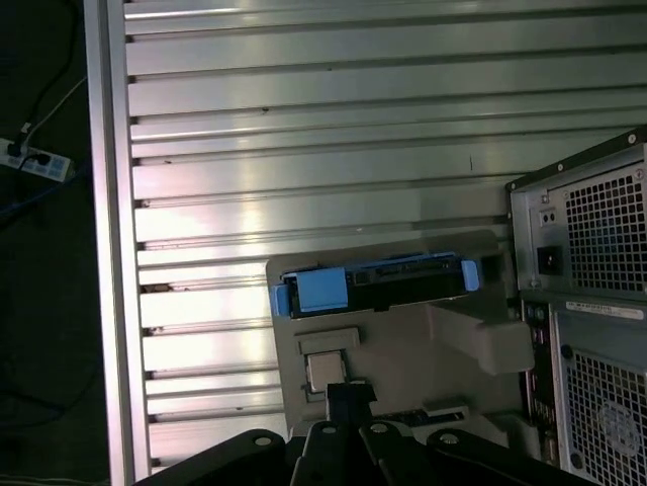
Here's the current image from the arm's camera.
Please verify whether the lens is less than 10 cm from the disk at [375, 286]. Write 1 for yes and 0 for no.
0
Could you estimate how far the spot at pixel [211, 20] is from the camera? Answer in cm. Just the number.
38.7
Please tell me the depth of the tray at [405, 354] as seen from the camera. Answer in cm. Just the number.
36.8
